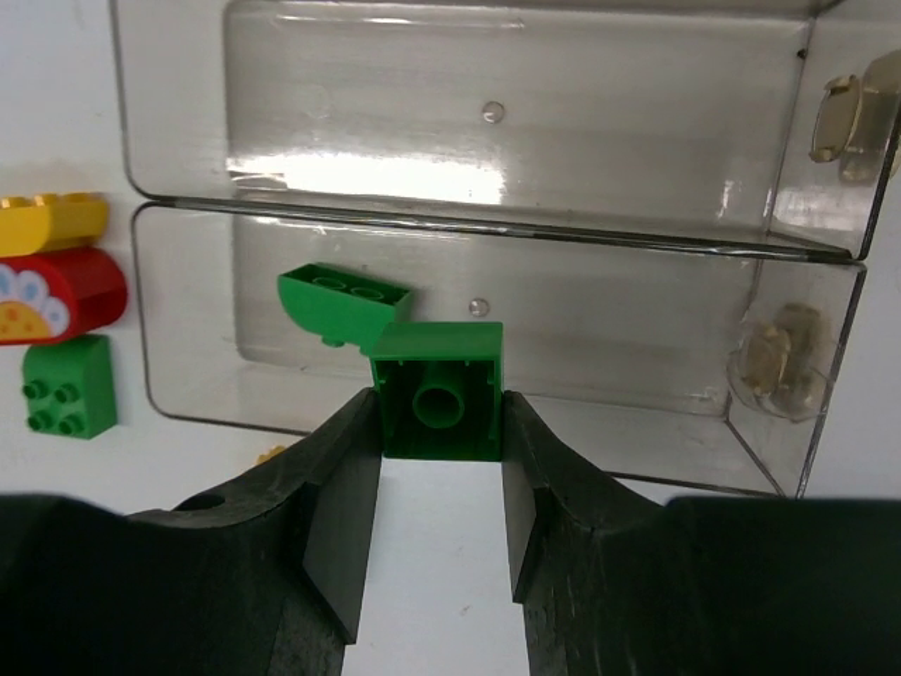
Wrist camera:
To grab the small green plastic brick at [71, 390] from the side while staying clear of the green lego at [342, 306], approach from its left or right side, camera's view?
left

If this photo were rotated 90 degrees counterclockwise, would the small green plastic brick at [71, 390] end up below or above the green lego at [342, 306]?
below

